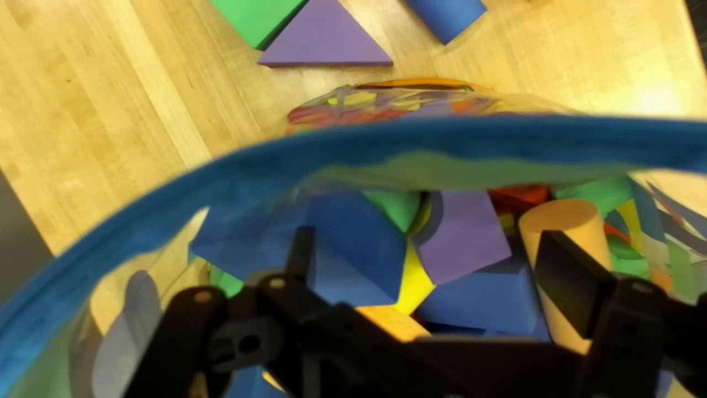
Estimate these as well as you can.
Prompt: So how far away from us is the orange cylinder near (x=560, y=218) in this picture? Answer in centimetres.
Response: 20.1 cm.

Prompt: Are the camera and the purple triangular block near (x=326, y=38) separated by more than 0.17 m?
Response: Yes.

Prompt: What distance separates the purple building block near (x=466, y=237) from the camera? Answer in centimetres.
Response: 17.7 cm.

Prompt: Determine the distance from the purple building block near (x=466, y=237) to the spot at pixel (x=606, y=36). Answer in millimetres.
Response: 244 mm.

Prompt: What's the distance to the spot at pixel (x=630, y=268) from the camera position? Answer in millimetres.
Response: 227 mm.

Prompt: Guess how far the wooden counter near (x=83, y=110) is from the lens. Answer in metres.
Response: 0.375 m.

